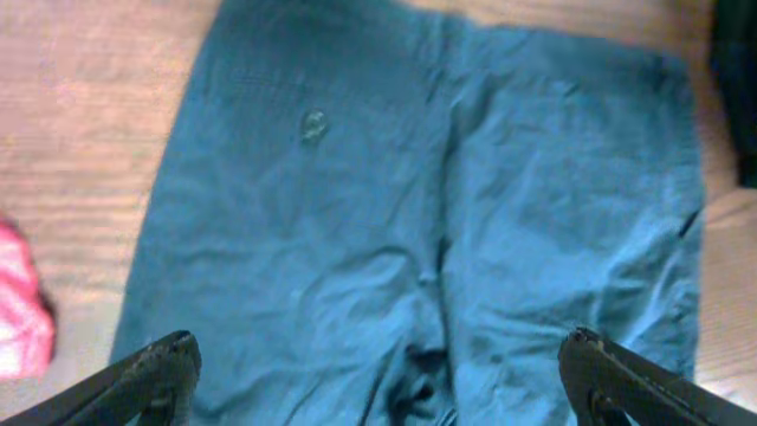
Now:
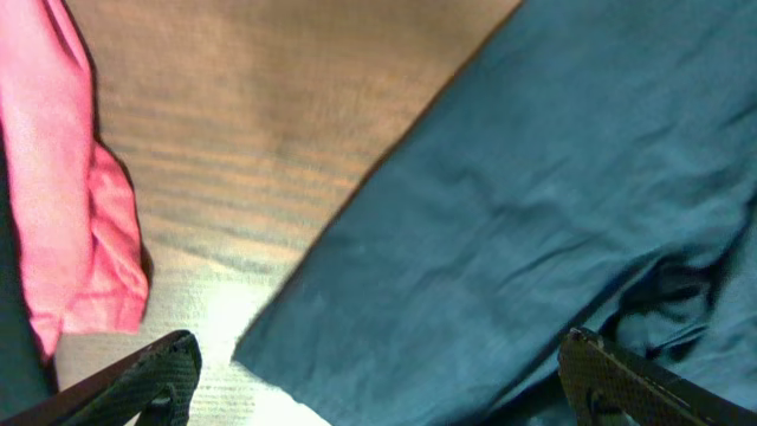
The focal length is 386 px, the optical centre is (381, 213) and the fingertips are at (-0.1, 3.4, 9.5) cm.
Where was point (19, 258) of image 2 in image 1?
out of view
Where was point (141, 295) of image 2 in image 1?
[45, 333]
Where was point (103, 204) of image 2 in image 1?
out of view
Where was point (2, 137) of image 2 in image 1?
out of view
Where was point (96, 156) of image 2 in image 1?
out of view
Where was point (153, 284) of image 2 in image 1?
[58, 322]
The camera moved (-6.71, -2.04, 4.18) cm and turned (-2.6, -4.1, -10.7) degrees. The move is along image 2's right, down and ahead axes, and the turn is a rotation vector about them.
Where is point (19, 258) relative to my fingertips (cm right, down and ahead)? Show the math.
Same point in image 1: out of view, so can't triangulate
Estimated depth ≈ 19.4 cm
Right of the camera ≈ -18.5 cm
Down from the camera ≈ 2.3 cm
From the fingertips = (right, down, depth) − fingertips = (-18.5, 2.3, 19.4) − (-0.1, 3.4, 9.5) = (-18.4, -1.1, 9.9) cm
Between the fingers? no
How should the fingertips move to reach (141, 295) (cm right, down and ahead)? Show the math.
Same point in image 1: (45, 333)
Lens distortion: small
With the camera's turn undone = (45, 333) rotated by (2.6, 4.1, 10.7) degrees = (80, 250)
Disparity in x = 80 − 141 = -61 px
Pixels from centre = 80 − 381 = -301 px
Depth = (focal length × move right − pixels from centre × move ahead) / disparity = (386 × (-6.71) − (-301) × 4.18) / (-61) = (-2590.06 − (-1258.18)) / (-61) = -1331.88 / (-61) = 21.8 cm
Right of the camera ≈ -13.8 cm
Down from the camera ≈ 4.7 cm
From the fingertips = (right, down, depth) − fingertips = (-13.8, 4.7, 21.8) − (-0.1, 3.4, 9.5) = (-13.7, 1.3, 12.3) cm
Between the fingers? no
